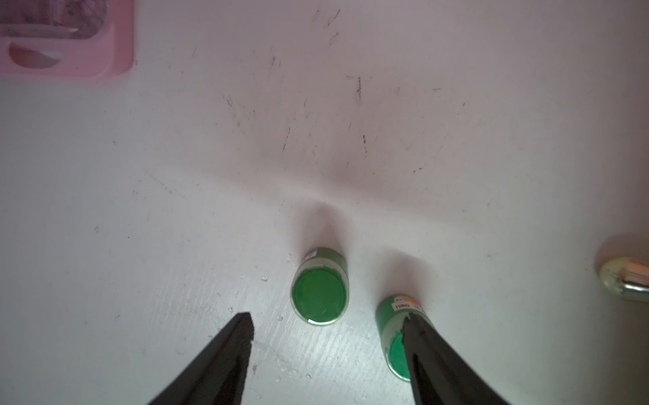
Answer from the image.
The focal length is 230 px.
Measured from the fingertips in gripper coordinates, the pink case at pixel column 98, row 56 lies 144mm to the left, 99mm up and 104mm forward.
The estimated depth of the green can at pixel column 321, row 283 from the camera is 127mm.
